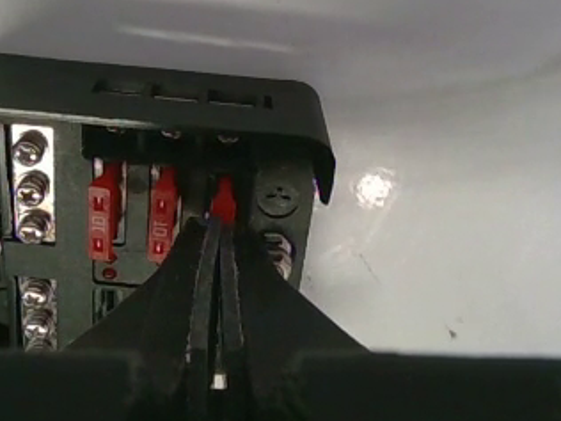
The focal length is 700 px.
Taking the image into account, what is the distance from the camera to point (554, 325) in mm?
210

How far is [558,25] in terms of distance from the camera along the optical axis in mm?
163

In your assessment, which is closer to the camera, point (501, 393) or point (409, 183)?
point (501, 393)

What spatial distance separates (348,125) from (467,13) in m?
0.038

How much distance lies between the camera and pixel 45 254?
0.528 ft

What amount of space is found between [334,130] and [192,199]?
42 mm

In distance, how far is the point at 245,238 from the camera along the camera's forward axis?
0.425 ft

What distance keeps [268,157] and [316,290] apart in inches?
2.38

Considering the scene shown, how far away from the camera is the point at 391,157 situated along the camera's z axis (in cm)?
18.0

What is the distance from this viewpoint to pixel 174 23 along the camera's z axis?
16.0 centimetres

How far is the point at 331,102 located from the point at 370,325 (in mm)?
72

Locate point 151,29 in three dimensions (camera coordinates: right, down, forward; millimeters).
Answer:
(-30, -43, 160)

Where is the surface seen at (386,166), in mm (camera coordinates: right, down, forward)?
(27, -12, 181)

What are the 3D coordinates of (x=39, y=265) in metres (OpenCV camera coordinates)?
(-0.057, 0.013, 0.162)

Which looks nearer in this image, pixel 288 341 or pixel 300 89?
pixel 288 341

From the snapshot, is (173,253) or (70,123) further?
(70,123)

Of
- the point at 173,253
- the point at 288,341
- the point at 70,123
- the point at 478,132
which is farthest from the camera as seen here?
the point at 478,132

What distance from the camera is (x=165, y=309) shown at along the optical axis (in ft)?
0.305

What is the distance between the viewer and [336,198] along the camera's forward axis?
186 millimetres

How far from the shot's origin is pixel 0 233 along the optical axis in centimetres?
16.0

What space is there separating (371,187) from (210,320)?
0.096 meters

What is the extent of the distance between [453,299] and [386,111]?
0.063 m

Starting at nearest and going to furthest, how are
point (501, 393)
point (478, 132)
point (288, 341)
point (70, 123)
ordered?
point (501, 393), point (288, 341), point (70, 123), point (478, 132)
